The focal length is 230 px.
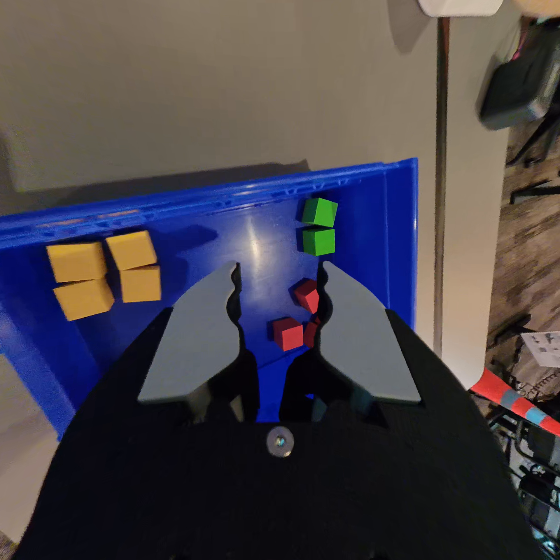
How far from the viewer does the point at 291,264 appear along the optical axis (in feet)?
0.880

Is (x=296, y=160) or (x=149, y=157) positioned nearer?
(x=149, y=157)

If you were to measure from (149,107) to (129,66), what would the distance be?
0.027 m

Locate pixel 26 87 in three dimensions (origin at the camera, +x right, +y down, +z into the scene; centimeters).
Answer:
(-16.6, -12.6, 15.4)

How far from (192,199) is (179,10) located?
0.169 metres

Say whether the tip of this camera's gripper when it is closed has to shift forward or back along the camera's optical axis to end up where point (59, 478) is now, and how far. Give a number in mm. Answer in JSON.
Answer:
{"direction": "back", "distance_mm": 97}

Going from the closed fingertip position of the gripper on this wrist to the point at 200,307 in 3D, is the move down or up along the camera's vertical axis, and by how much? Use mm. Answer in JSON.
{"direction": "down", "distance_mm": 19}

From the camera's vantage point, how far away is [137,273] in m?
0.182

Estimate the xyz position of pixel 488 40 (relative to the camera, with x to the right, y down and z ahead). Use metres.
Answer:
(0.281, -0.322, 0.317)

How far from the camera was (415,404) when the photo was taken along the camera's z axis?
6.1 centimetres

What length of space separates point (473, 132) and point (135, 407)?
1.638 feet

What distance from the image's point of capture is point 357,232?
9.46 inches

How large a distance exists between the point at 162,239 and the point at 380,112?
279 millimetres

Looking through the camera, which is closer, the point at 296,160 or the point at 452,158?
the point at 296,160

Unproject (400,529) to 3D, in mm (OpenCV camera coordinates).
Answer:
(20, 42, 39)

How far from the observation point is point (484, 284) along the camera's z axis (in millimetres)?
465

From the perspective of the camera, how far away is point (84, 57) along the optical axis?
6.37 inches

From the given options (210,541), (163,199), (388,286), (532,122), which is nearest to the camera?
(210,541)

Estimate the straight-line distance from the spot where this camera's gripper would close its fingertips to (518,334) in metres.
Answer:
3.081

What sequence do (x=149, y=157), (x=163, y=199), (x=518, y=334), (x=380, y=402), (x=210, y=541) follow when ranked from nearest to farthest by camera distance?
(x=210, y=541)
(x=380, y=402)
(x=163, y=199)
(x=149, y=157)
(x=518, y=334)

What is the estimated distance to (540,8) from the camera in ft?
0.609

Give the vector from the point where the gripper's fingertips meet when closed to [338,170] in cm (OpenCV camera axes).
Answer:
(3.8, -6.2, 0.6)

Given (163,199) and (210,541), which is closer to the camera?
(210,541)

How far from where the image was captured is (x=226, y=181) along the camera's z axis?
21.9 cm

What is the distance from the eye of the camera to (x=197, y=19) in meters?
0.183

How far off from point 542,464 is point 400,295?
2997 mm
